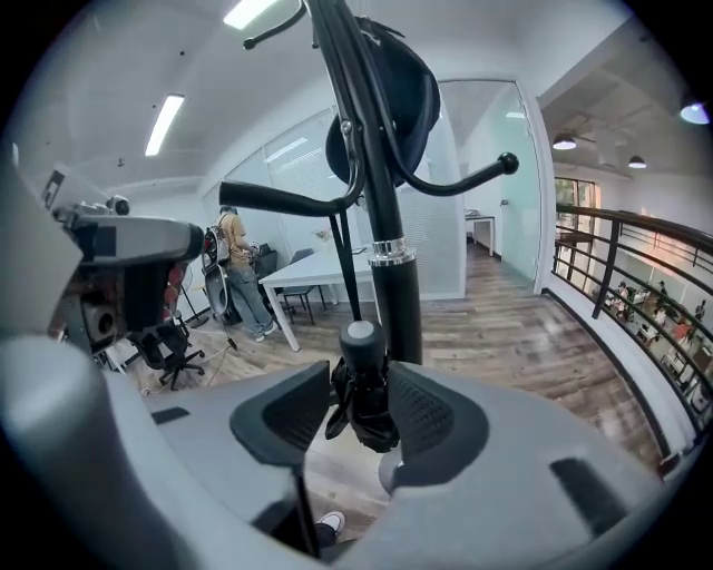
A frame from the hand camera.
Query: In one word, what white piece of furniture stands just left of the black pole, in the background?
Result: Table
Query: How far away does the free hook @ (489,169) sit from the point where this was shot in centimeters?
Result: I'd say 12 centimetres.
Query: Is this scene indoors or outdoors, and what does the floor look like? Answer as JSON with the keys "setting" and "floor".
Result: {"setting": "indoors", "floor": "wood-look planks"}
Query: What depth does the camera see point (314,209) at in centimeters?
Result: Estimated at 10 centimetres.
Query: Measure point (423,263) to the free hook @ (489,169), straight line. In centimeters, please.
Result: Approximately 178 centimetres.
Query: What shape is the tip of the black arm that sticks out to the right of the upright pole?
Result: The tip is a round ball.
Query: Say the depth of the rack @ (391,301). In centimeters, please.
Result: 18 centimetres or so.
